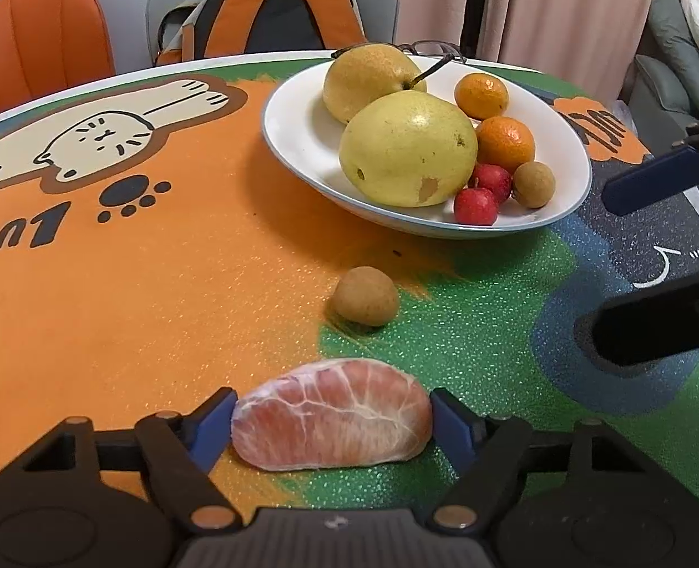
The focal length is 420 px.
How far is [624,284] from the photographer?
0.211 m

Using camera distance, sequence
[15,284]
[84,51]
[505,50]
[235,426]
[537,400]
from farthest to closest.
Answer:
[505,50] > [84,51] > [15,284] > [537,400] > [235,426]

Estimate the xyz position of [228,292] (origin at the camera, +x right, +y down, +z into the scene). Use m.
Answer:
(-0.059, 0.004, 0.196)

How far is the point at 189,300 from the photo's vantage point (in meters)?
0.192

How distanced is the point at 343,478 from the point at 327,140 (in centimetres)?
19.9

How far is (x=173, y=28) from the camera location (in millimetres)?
583

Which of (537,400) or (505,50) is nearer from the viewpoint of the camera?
(537,400)

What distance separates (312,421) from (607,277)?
190 mm

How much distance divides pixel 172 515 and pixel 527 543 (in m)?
0.058

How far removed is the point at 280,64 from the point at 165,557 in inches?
16.69

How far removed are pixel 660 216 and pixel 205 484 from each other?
34.5cm

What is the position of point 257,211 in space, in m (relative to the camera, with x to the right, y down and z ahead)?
(-0.053, -0.042, 0.232)

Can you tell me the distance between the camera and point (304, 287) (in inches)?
7.85

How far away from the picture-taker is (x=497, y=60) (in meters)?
1.389

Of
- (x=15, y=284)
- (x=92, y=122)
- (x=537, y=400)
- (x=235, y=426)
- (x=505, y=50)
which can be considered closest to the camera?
(x=235, y=426)

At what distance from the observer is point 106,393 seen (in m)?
0.159

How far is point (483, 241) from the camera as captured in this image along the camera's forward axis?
8.82 inches

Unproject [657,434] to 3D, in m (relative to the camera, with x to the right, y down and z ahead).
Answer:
(0.154, 0.072, 0.152)

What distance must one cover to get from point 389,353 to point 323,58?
13.37 inches

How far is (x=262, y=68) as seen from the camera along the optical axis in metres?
0.369

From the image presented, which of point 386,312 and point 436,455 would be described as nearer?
point 436,455

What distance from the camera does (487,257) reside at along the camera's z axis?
8.55 inches

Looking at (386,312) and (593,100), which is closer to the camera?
(386,312)
